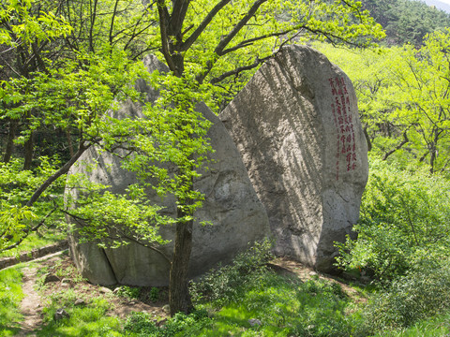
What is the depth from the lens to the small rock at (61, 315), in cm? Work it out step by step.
Opposite edges: (53, 316), (69, 316)
Real span across the line of sight ≈ 35.8 cm
Apparent span = 69 − 53 = 16 px
Focal length ≈ 340 px
Distance = focal length × real span ÷ apparent span = 340 × 35.8 ÷ 16 = 760.7 cm
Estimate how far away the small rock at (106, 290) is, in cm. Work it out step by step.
Opposite edges: (98, 288), (112, 292)
Real span across the line of sight ≈ 39.6 cm
Apparent span = √((112 − 98)² + (292 − 288)²) = 15 px
Distance = focal length × real span ÷ apparent span = 340 × 39.6 ÷ 15 = 897.6 cm
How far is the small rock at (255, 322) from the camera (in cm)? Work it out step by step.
Opposite edges: (248, 322), (261, 321)
Real span across the line of sight ≈ 27.7 cm
Apparent span = √((261 − 248)² + (322 − 321)²) = 13 px
Distance = focal length × real span ÷ apparent span = 340 × 27.7 ÷ 13 = 724.5 cm
